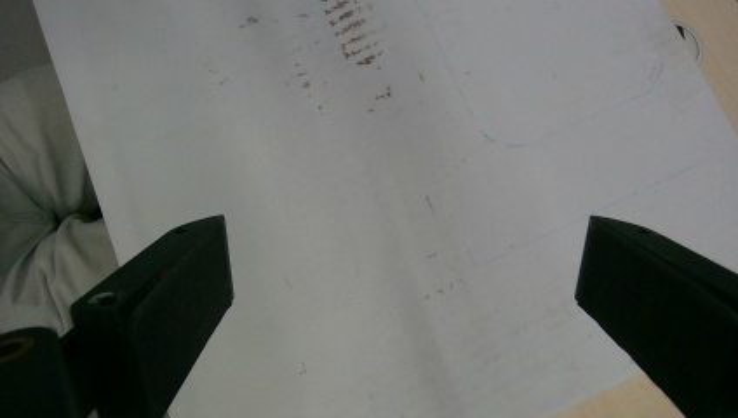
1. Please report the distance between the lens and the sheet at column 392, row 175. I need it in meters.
The sheet at column 392, row 175 sits about 0.301 m away.
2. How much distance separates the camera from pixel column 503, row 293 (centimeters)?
It's about 28.9 cm away.
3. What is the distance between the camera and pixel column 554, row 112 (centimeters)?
About 31.3 cm.
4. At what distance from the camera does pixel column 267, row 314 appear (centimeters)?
It's about 28.2 cm away.
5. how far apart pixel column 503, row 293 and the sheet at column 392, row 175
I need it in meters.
Approximately 0.125 m.
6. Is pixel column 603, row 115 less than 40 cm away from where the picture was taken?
yes
